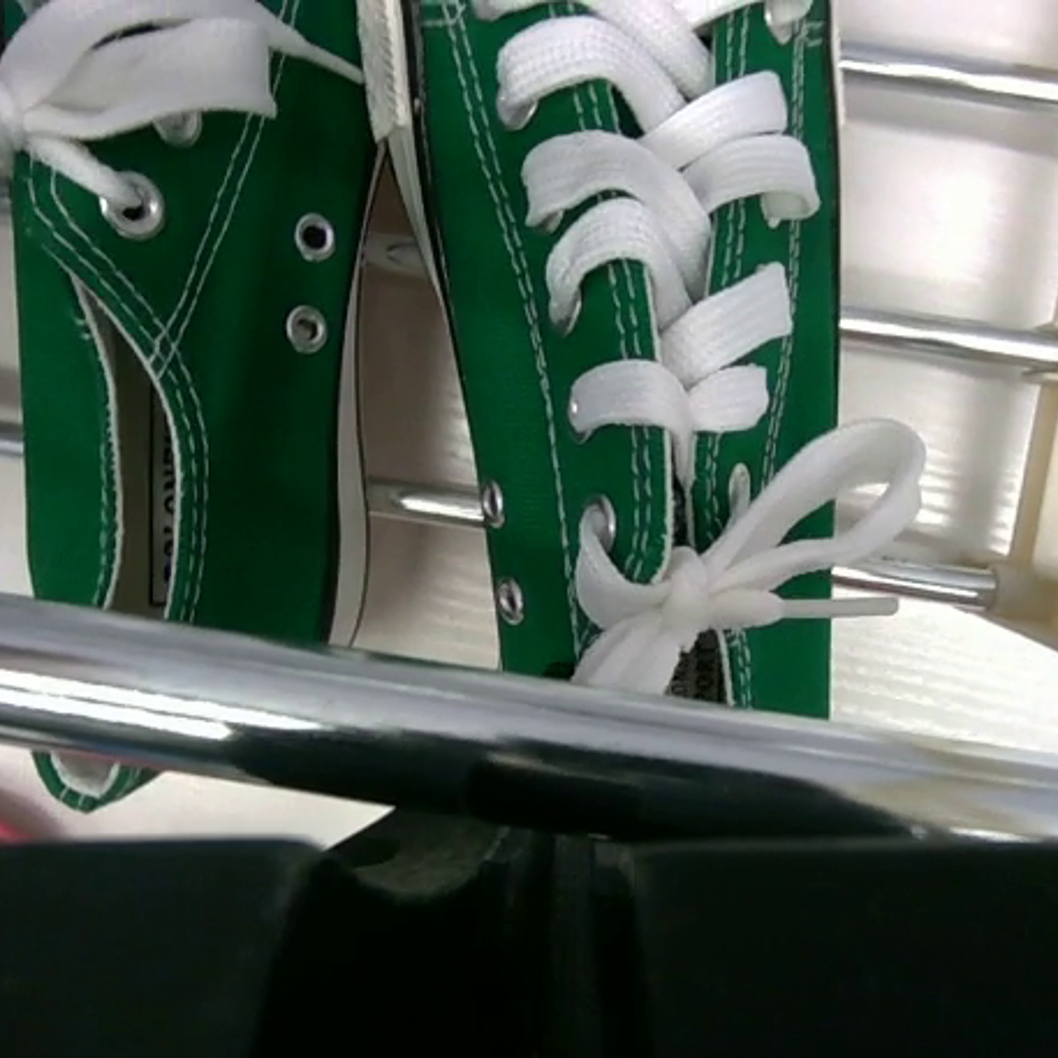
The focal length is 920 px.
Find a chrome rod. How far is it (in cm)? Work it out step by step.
Location: (540, 753)
Endpoints: (605, 833), (626, 696)
Size in pixels = √((626 − 605)² + (833 − 696)²) = 139 px
Real size ≈ 1.2 cm
Distance from the camera = focal length × real size / size in pixels = 920 × 1.2 / 139 = 7.9 cm
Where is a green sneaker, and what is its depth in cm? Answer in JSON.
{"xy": [619, 392], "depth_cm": 12.6}
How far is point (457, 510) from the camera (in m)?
0.25
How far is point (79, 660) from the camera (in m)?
0.07
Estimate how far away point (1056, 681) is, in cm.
25.0
